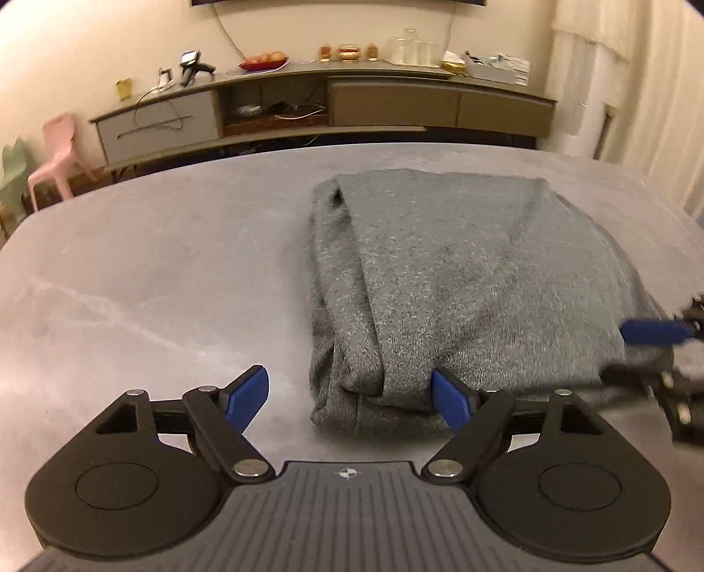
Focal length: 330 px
Operator: Which is the closer of the two, the long cabinet at [308, 106] or the gray worktop at [132, 286]?
Robot: gray worktop
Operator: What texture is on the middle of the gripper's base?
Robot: It has parallel raised ridges.
Operator: Estimate the distance that separates the long cabinet at [308, 106] and the gray worktop at [132, 286]. (Unit: cm)
Robot: 143.6
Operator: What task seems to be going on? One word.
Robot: Folding
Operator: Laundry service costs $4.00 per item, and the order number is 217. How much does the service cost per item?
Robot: $4.00 per item
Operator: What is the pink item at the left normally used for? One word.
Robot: Sitting
